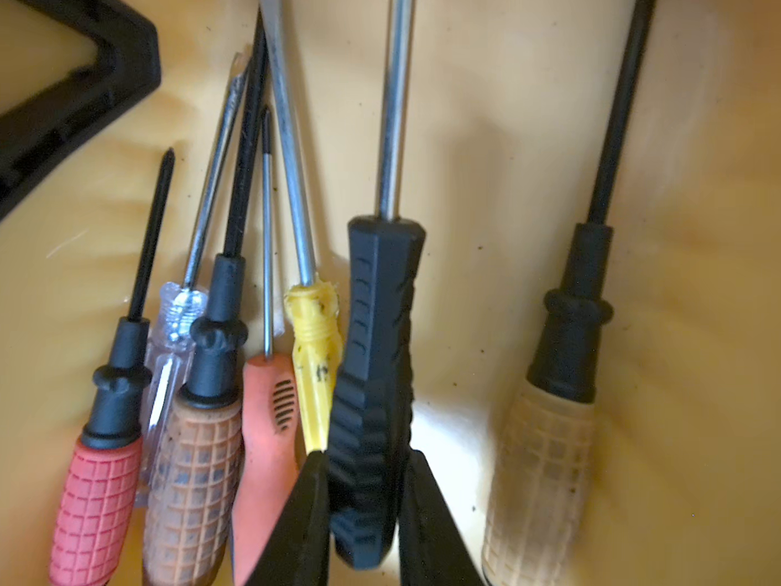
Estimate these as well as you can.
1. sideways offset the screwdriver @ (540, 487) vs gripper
Right by 0.049 m.
